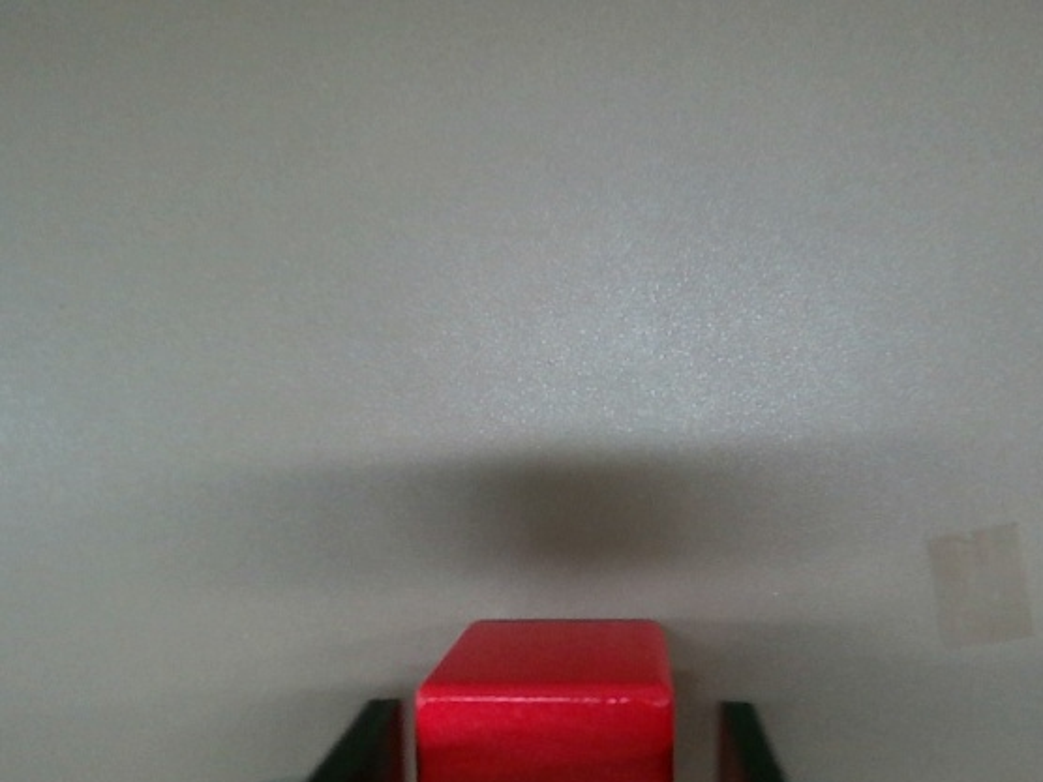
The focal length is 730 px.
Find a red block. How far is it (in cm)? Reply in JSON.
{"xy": [544, 717], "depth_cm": 14.2}
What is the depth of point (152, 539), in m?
0.19
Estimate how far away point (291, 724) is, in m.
0.19
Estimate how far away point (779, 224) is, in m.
0.18
